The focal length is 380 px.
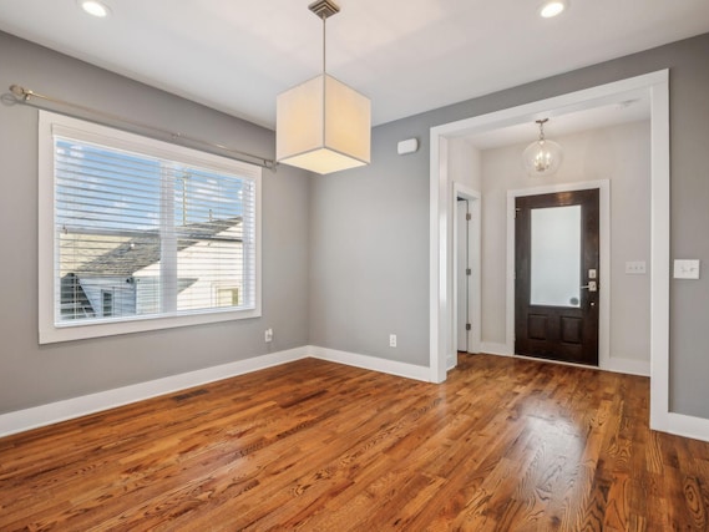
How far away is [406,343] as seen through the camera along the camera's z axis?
404cm

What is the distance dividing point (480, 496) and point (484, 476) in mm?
202

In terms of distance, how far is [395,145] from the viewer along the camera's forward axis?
4.12 meters

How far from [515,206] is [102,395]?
16.3ft

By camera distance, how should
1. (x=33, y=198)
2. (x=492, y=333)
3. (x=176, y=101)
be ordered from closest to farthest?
1. (x=33, y=198)
2. (x=176, y=101)
3. (x=492, y=333)

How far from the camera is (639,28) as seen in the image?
2.54 meters

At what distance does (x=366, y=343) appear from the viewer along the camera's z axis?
436 centimetres

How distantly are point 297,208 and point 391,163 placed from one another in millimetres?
1329

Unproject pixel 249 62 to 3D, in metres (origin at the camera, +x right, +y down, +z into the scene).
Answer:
(-0.83, -1.60, 2.95)

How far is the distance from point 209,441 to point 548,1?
11.5ft

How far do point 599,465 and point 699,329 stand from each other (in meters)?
1.22

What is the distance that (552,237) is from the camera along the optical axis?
4.79m

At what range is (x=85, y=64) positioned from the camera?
2916 mm

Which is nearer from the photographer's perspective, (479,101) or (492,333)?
(479,101)

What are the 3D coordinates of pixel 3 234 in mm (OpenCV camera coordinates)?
(-2411, -214, 2535)

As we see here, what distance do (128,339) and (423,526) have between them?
273cm

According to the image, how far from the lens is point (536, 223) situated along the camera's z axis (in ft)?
16.1

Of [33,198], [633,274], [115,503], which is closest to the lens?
[115,503]

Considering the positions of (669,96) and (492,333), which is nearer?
(669,96)

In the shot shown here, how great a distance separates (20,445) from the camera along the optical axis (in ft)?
7.88

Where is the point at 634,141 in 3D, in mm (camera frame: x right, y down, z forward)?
(3133, -1395, 4293)

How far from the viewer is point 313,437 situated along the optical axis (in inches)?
102

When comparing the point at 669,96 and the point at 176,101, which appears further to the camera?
the point at 176,101
